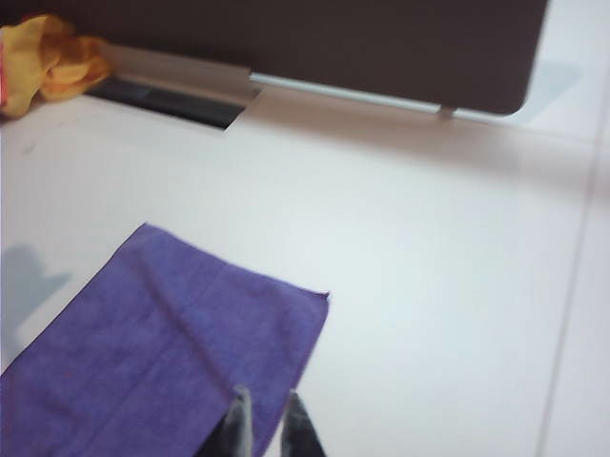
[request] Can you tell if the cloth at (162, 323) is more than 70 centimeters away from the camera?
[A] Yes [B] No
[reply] B
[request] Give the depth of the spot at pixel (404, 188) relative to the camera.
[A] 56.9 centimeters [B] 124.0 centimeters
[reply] A
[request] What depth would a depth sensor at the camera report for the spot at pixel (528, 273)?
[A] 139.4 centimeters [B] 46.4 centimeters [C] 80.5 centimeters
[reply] B
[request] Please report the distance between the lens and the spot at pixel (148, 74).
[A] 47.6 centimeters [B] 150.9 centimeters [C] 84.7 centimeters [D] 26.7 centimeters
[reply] C
